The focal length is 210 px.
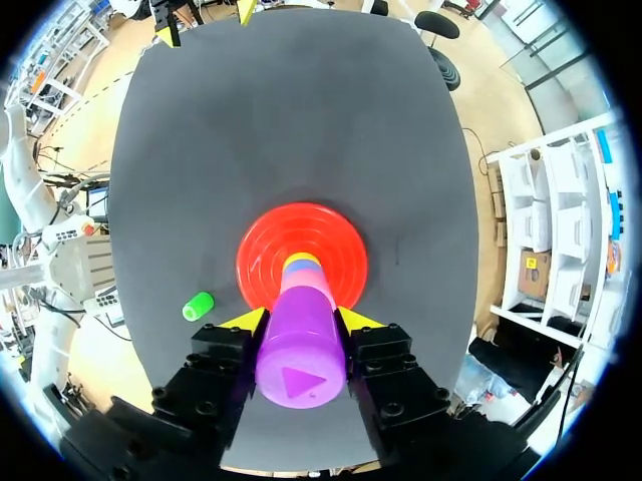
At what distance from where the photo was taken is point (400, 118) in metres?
0.280

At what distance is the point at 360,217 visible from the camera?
282 millimetres

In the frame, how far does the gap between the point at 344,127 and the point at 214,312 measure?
1.087ft

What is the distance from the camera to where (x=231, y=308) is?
0.279 meters

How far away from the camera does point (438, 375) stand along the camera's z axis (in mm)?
294

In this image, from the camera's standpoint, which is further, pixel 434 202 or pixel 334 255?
pixel 434 202

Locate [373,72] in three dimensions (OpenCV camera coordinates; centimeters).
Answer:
(11.2, -28.0, 27.6)

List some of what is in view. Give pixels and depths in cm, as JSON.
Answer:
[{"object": "table", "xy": [302, 120], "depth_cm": 27.6}]

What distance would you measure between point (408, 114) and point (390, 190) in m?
0.142

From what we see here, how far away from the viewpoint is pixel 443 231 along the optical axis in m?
0.287

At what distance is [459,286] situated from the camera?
0.291 metres

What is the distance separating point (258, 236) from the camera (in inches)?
10.12

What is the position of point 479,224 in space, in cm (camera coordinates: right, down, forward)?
(115.6, -6.3, 109.2)

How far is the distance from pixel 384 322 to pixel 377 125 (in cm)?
29.8

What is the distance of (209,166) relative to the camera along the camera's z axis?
0.273 meters

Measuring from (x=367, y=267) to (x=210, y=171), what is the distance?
26.1 centimetres
